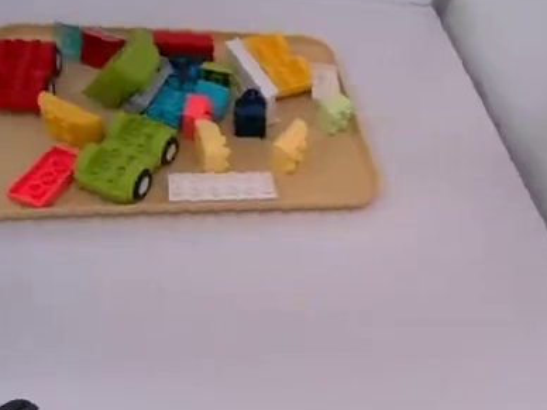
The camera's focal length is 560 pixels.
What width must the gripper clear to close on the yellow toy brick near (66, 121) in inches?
1.4 inches
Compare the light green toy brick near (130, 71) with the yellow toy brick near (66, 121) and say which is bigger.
the light green toy brick
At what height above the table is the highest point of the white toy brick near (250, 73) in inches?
1.6 inches
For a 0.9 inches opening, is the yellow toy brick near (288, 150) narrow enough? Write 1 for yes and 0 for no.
0
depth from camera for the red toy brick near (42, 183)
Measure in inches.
18.2 inches
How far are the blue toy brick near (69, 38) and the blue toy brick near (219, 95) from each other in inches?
6.9 inches
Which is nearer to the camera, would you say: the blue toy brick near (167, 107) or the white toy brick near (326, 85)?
the blue toy brick
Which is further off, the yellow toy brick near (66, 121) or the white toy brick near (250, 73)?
the white toy brick
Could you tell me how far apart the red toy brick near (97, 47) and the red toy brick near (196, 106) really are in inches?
5.5 inches
